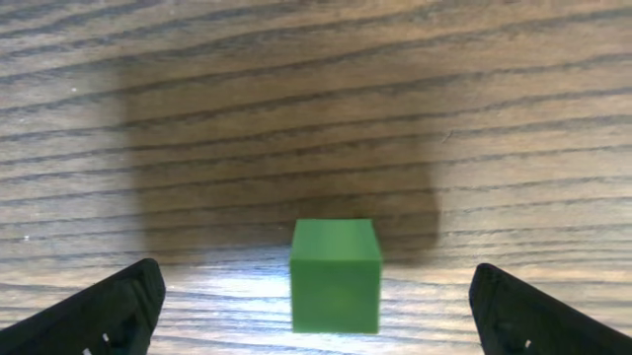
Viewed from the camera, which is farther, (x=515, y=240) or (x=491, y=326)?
(x=515, y=240)

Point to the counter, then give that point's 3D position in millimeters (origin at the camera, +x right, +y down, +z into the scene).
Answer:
(297,90), at (-6, -29, 103)

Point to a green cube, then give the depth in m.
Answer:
(336, 274), 0.089 m

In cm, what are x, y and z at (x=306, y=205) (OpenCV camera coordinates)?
(-0.3, 0.9, 11.4)

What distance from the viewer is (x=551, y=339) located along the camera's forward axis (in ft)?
0.216

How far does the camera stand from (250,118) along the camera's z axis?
10.6 centimetres

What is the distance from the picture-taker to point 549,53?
9.8 centimetres

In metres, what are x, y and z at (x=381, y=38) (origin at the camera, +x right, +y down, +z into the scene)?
(0.020, -0.043, 0.098)

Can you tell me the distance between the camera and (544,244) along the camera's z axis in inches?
4.57

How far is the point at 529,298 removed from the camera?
7.3 cm

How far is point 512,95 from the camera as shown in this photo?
10.2 cm

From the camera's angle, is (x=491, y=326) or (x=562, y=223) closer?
(x=491, y=326)

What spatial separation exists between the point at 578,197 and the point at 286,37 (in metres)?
0.112

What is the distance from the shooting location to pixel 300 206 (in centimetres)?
11.4

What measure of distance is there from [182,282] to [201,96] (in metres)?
0.071

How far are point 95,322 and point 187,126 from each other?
0.202 ft

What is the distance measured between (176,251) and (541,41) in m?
0.141

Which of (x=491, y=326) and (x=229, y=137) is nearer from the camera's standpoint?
(x=491, y=326)

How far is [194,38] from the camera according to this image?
9.9cm
